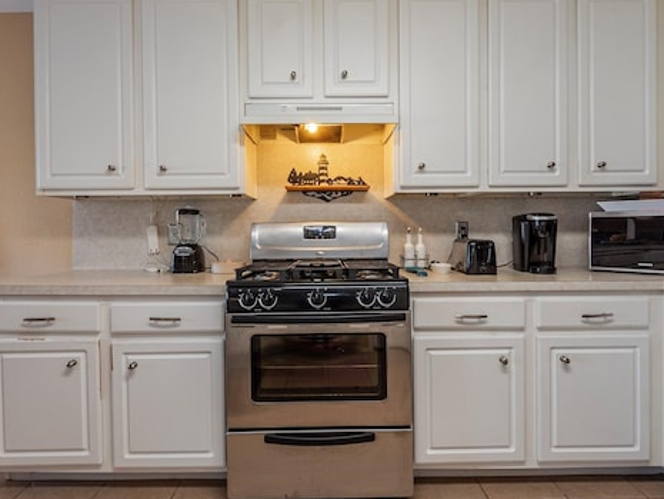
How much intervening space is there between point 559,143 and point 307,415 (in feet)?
5.73

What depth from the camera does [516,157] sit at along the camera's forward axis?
237 centimetres

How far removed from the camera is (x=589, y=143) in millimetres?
2373

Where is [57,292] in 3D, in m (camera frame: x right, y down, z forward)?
(-1.18, 0.18, 2.04)

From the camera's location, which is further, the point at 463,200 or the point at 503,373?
the point at 463,200

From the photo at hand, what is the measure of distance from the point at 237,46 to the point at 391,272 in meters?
1.32

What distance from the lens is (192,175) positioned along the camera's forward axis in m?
2.33

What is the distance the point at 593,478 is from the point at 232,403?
1.65 meters

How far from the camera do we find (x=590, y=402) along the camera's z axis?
2.12 m

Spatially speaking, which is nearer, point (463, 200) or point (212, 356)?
point (212, 356)

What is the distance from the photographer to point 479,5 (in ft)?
7.59

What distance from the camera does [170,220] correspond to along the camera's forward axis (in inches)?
108

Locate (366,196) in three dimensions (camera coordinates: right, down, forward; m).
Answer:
(0.19, -0.30, 2.73)

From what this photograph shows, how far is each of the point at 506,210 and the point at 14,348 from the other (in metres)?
2.54

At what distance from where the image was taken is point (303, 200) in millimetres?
2720

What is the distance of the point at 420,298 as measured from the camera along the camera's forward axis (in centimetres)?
207

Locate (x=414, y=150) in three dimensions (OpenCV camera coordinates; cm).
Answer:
(41, -49, 235)

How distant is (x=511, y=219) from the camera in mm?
2703

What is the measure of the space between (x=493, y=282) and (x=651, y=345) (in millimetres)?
737

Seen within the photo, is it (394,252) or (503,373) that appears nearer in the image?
(503,373)

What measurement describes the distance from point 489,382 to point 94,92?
89.7 inches
